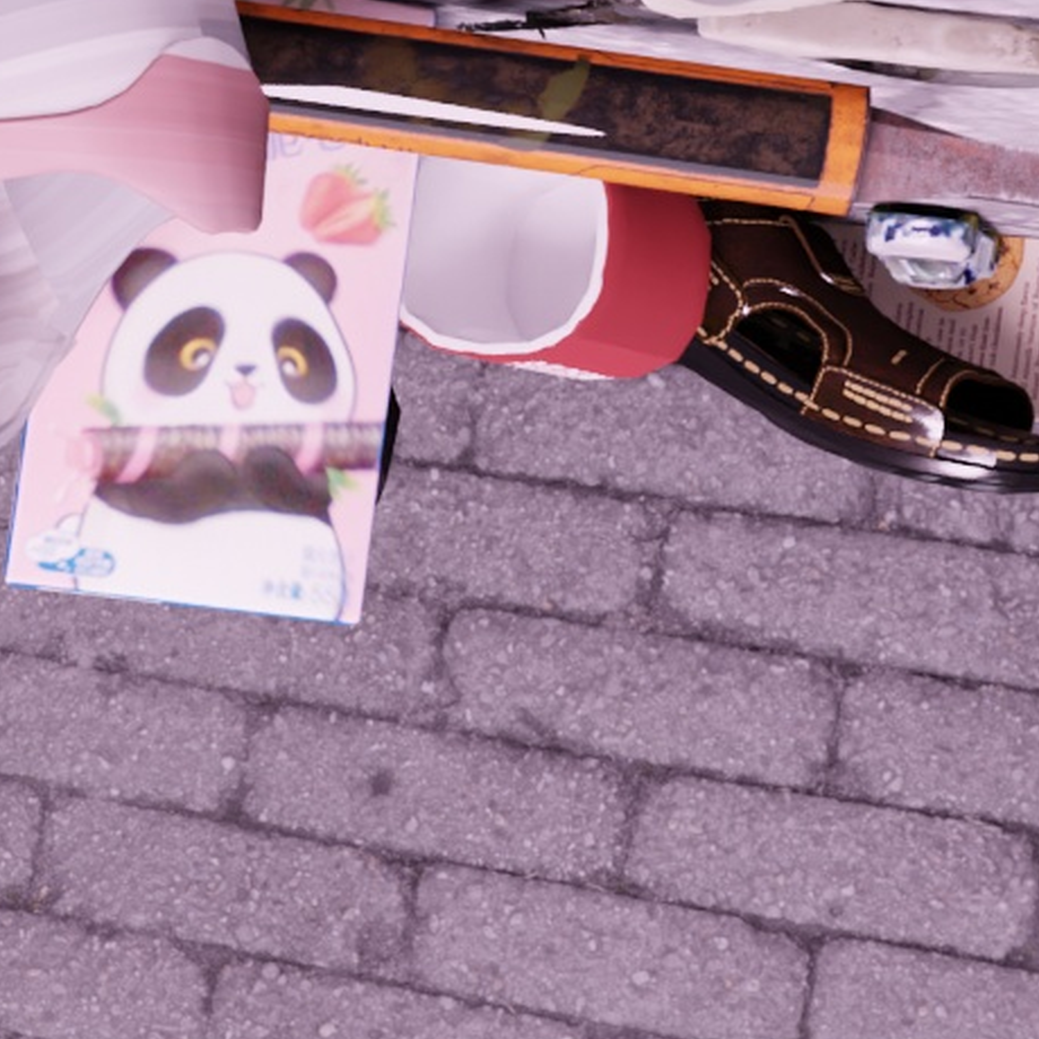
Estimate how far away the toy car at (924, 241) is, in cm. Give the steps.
Endpoints: (865, 242), (999, 251)
Physical size ≈ 5.1 cm
Size in pixels = √((999 - 865)² + (251 - 242)²) = 134 px
Focal length ≈ 2070 px
Depth = focal length × physical size / size in pixels = 2070 × 5.1 / 134 = 78.8 cm
